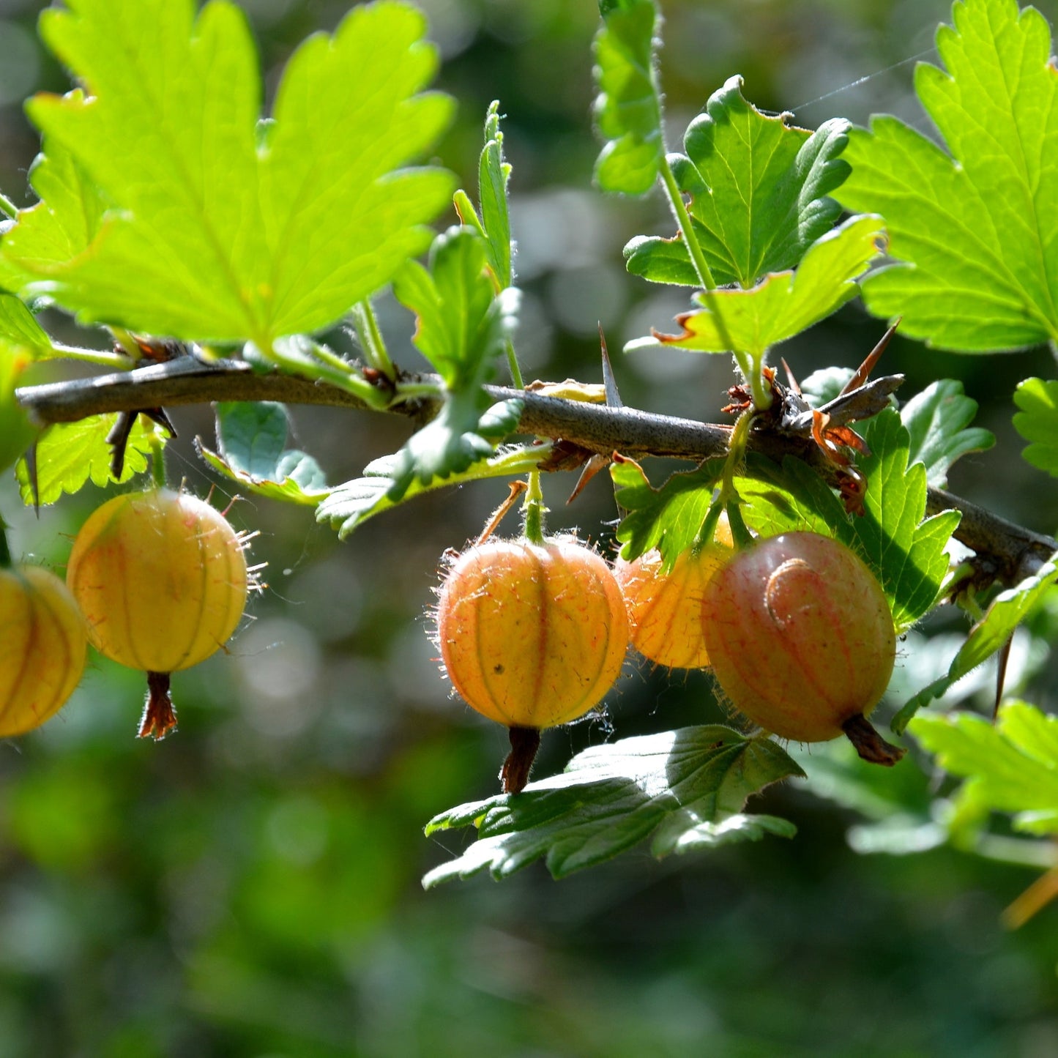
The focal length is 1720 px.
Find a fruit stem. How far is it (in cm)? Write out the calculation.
Position in the image: (729, 485)
Opposite edges: (735, 547), (747, 408)
Size in pixels = sqrt((747 - 735)^2 + (547 - 408)^2) = 140 px
True size: about 1.1 cm
Distance from the camera = focal length * true size / size in pixels = 1720 * 1.1 / 140 = 13.5 cm
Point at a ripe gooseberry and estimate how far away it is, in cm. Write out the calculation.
Position in the image: (158, 589)
Opposite edges: (154, 491), (164, 734)
Size in pixels = sqrt((164 - 154)^2 + (734 - 491)^2) = 243 px
True size: about 1.9 cm
Distance from the camera = focal length * true size / size in pixels = 1720 * 1.9 / 243 = 13.4 cm
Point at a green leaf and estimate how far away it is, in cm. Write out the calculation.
Position in the image: (622, 804)
Opposite edges: (422, 880), (796, 766)
Size in pixels = sqrt((796 - 422)^2 + (880 - 766)^2) = 391 px
True size: about 3.1 cm
Distance from the camera = focal length * true size / size in pixels = 1720 * 3.1 / 391 = 13.6 cm
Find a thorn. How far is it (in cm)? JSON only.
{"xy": [1002, 673], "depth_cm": 14.4}
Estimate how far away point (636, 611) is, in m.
0.143
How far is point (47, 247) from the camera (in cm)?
13.5
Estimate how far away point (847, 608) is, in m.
0.127
